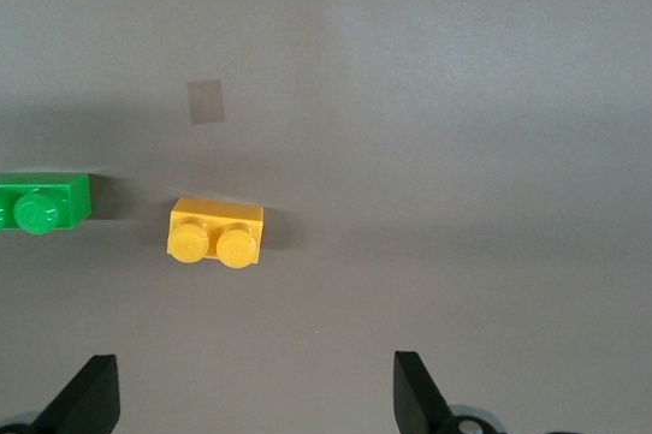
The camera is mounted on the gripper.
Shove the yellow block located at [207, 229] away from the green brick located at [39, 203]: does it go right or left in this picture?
right
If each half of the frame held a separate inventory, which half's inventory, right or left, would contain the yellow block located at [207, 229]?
left
